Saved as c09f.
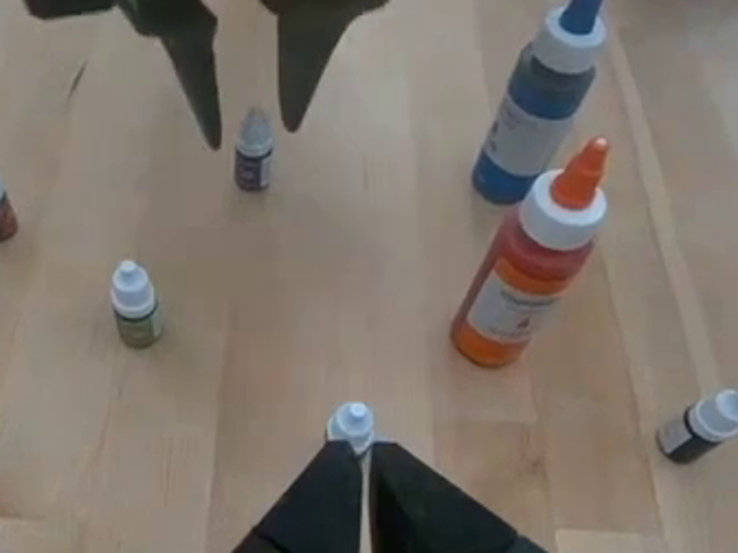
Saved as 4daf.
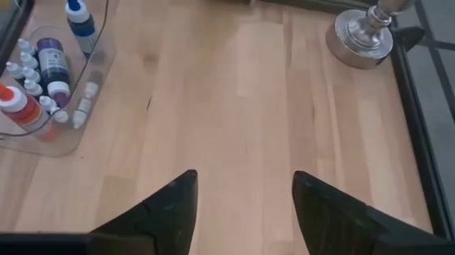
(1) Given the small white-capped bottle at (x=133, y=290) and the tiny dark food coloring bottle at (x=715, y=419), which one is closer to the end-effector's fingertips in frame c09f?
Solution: the small white-capped bottle
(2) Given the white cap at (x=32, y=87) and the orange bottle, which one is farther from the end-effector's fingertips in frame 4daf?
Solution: the white cap
